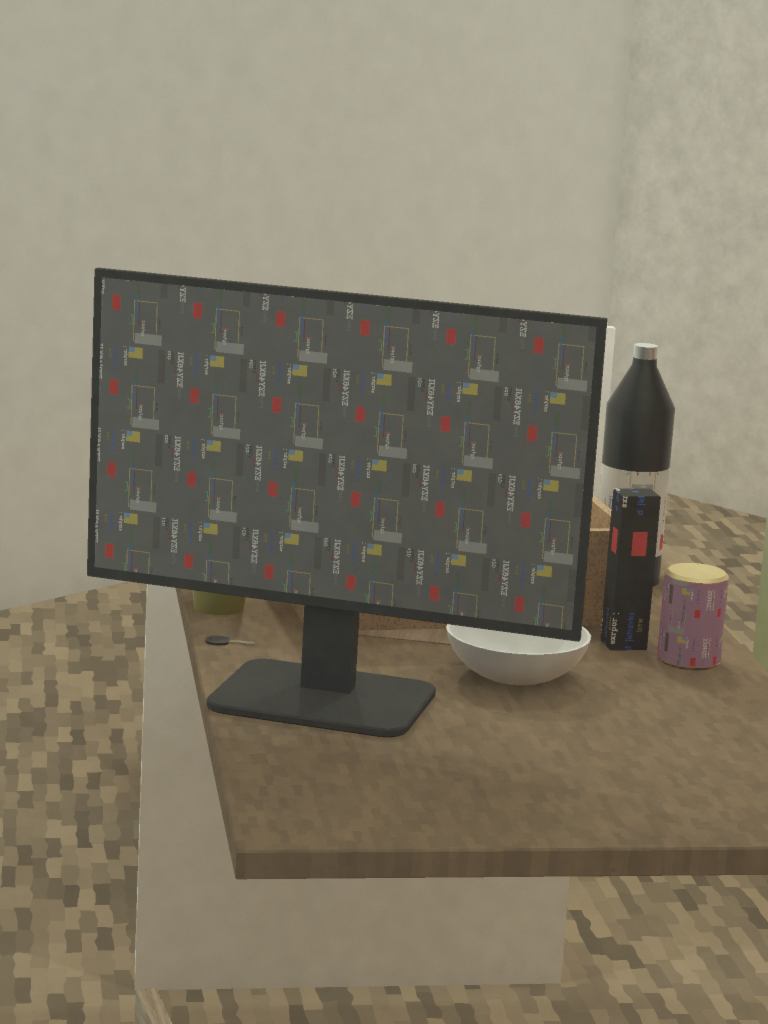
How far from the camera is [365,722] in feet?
7.707

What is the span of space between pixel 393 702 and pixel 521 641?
0.833 feet

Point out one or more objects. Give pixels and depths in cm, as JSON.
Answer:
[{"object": "can", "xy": [692, 616], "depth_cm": 259.1}, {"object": "key", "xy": [225, 641], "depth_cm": 260.7}]

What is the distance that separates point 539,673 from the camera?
2487 mm

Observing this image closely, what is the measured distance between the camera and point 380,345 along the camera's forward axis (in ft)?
7.623

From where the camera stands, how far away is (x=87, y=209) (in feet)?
17.442

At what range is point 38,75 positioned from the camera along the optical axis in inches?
201.81

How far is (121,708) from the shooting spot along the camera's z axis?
4.769m

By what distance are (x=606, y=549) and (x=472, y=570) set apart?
16.32 inches

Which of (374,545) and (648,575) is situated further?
(648,575)

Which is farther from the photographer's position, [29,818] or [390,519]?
[29,818]

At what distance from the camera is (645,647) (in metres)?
2.674

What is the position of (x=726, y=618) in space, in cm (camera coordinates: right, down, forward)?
(85.6, 26.6, 565.5)

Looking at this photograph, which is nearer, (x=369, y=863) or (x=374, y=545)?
(x=369, y=863)

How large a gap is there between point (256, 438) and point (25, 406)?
3009 mm

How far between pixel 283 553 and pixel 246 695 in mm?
156

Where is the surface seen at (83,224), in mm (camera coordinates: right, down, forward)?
(-706, -675, 5317)

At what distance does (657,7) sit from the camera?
21.848ft
